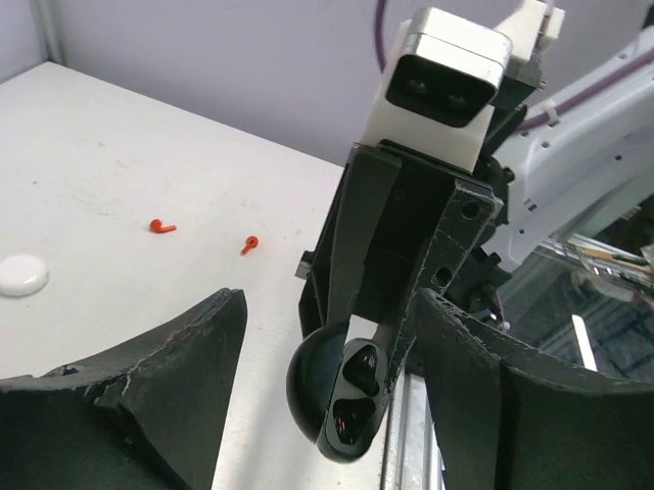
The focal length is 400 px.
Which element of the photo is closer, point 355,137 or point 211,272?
point 211,272

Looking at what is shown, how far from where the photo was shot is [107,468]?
66 mm

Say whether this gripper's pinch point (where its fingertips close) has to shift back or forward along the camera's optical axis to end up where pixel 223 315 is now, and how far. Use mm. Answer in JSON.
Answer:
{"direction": "back", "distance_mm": 25}

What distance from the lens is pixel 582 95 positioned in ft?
1.049

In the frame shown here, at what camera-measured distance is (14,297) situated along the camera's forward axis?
0.418m

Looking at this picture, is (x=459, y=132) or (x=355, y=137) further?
(x=355, y=137)

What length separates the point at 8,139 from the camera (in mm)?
561

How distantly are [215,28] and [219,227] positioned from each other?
34.9 cm

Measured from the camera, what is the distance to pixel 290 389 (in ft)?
0.477

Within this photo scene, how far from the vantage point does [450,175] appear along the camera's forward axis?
18.7 centimetres

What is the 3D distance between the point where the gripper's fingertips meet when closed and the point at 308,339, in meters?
0.021

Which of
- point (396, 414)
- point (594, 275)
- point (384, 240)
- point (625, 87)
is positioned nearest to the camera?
point (384, 240)

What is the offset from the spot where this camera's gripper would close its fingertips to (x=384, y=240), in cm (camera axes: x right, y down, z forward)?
(3.0, -2.3, 6.1)

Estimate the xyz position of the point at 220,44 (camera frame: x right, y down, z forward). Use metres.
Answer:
(-0.181, -0.346, 0.671)

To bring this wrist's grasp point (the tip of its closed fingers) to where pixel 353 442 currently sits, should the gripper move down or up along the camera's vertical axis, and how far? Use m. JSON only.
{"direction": "down", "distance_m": 0.054}

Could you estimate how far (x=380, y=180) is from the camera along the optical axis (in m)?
0.181

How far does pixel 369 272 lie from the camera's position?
22.0 centimetres

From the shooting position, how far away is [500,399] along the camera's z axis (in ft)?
0.239

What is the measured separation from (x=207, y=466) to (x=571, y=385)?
95 millimetres

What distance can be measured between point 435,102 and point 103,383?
0.164 meters

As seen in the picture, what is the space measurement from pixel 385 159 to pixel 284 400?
0.325 metres

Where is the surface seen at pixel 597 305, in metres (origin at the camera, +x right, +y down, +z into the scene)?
(0.511, 0.108, 0.751)

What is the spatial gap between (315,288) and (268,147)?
0.552 metres

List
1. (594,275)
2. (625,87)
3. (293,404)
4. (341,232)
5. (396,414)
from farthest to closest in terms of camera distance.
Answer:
1. (594,275)
2. (396,414)
3. (625,87)
4. (341,232)
5. (293,404)

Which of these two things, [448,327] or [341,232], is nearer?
[448,327]

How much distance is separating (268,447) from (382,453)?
0.395ft

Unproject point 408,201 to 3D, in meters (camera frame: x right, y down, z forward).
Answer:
(0.040, -0.023, 0.197)
